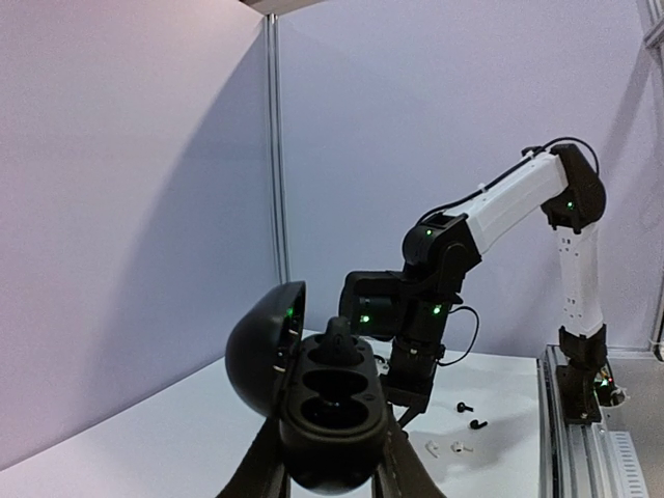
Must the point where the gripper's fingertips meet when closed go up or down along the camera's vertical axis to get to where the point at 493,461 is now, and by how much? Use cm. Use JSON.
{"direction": "down", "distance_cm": 26.2}

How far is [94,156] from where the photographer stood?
1.686 feet

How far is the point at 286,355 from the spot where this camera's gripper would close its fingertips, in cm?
2.5

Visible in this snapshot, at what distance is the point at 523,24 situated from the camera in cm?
62.1

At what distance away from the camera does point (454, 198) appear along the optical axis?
0.783 meters

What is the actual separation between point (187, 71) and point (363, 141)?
0.461 m

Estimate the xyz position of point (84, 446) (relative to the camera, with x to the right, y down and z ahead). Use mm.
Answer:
(-413, 343, 429)

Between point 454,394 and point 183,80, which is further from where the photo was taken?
point 183,80

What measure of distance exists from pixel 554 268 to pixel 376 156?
1.669 ft

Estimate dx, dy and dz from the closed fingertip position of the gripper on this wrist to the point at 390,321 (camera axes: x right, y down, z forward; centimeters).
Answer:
(6.6, 3.0, 27.6)

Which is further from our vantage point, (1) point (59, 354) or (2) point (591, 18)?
(2) point (591, 18)

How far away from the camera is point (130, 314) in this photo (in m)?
0.593

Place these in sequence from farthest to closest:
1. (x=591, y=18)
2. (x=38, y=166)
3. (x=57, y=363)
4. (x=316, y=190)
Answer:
(x=316, y=190) > (x=591, y=18) > (x=57, y=363) > (x=38, y=166)

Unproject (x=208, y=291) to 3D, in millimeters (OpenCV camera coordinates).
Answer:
(-280, 109, 783)

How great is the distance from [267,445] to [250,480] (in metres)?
0.013

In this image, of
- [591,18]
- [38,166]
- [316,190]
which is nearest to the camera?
[38,166]

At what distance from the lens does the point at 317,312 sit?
1.016 m

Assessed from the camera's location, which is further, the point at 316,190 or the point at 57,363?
the point at 316,190

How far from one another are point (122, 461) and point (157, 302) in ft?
1.068

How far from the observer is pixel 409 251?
0.396 meters

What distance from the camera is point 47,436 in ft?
1.343

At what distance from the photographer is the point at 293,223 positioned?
1.004 meters

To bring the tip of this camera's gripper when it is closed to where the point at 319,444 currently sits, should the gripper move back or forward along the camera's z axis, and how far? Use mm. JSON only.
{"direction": "back", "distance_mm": 32}

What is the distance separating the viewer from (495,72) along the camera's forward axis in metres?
0.680

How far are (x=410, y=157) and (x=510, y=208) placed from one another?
1.514ft

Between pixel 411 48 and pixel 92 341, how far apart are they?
935mm

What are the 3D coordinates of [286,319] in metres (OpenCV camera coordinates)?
(-0.012, 0.022, 0.102)
